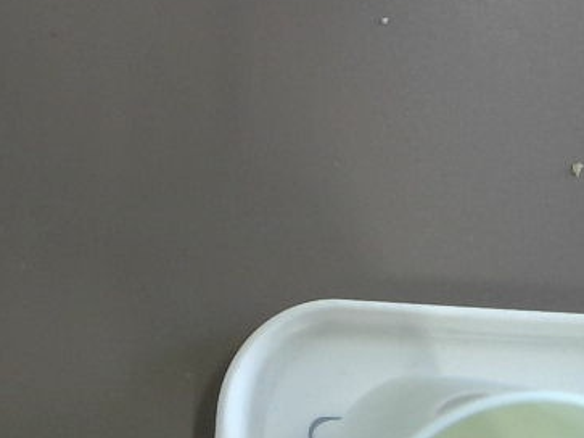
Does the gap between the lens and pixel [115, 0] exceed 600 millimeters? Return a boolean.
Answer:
false
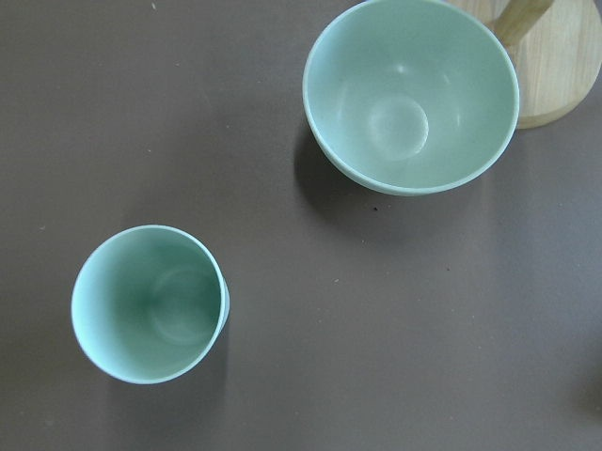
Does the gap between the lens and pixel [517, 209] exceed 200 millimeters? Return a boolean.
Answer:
true
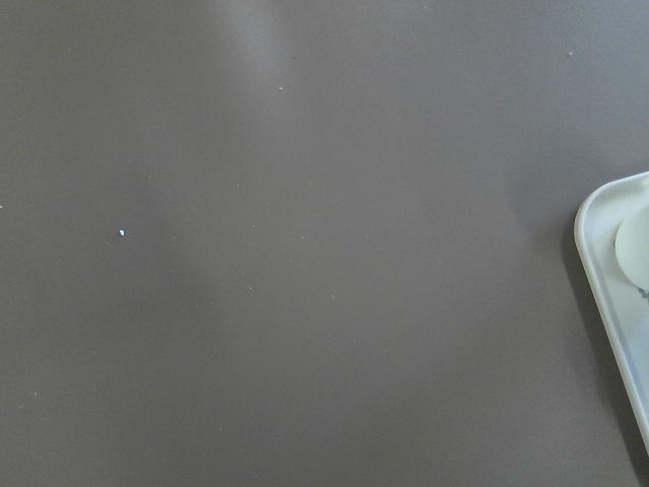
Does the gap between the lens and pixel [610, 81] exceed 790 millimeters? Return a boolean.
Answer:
false
